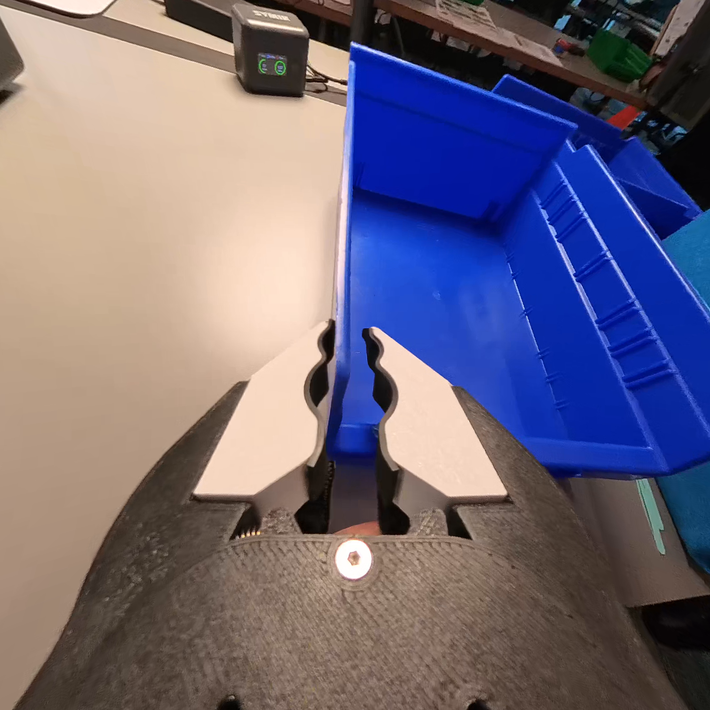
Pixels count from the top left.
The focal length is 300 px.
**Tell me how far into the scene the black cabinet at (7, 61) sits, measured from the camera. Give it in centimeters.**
23.6 centimeters

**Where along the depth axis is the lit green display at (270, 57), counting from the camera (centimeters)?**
33.0 centimeters

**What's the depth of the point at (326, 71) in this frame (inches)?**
17.0 inches

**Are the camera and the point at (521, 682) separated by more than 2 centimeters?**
Yes

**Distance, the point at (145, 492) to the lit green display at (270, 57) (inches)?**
17.7 inches

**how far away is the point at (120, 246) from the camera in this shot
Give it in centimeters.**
20.9 centimeters

